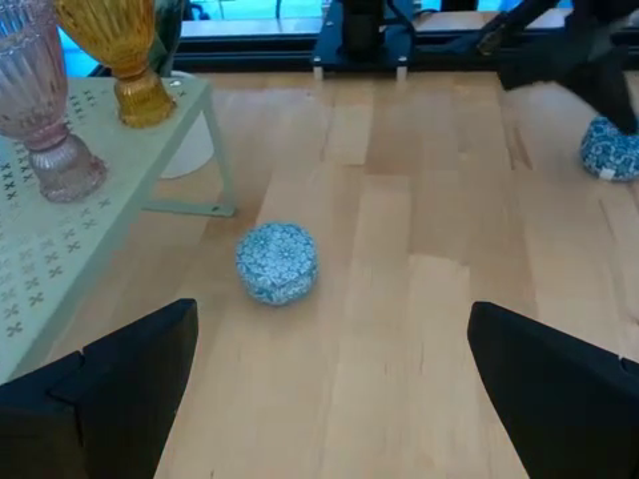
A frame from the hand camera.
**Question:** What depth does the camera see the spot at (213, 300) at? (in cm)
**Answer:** 34.6

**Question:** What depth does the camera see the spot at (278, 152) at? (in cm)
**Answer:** 47.0

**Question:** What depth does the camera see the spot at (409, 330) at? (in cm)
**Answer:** 31.9

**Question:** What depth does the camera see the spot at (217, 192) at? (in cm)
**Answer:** 43.3

